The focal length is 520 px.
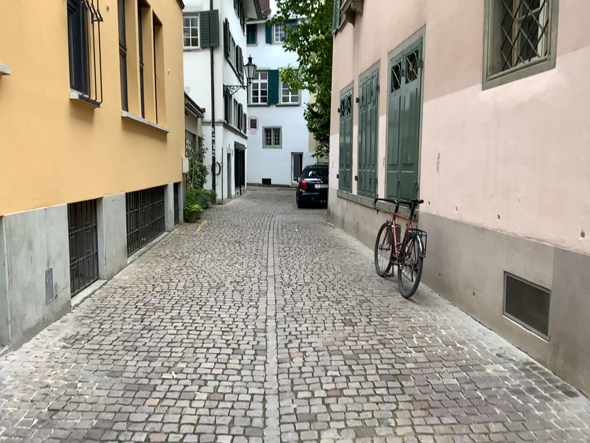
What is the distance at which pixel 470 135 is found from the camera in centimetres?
495

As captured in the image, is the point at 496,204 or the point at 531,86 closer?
the point at 531,86

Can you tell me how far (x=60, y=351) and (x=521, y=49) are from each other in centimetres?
436

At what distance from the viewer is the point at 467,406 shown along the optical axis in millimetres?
3178

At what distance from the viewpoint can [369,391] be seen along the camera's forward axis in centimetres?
343

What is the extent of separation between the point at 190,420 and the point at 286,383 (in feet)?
2.55

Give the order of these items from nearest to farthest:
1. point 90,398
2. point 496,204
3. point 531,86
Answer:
point 90,398
point 531,86
point 496,204

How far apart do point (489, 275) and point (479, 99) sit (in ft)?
5.23

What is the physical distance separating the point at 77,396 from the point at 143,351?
32.4 inches

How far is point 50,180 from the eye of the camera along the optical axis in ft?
15.0

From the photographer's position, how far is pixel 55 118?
4.67 metres

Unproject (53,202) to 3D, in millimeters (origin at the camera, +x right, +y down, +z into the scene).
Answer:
(-2160, -173, 4639)

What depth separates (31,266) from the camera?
4.22 m

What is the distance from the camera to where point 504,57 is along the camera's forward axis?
4499 mm

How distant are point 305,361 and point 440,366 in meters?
0.99

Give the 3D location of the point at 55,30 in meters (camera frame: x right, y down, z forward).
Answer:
(-2.13, -1.70, 4.63)

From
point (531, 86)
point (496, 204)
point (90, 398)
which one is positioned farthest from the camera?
point (496, 204)

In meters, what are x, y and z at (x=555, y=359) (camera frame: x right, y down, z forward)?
(1.80, 0.95, 3.61)

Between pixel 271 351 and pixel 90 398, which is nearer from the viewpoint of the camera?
pixel 90 398

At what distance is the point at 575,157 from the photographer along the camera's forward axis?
340 centimetres

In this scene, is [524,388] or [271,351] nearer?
[524,388]

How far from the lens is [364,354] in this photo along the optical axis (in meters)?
4.09

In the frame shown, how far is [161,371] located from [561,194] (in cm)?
302
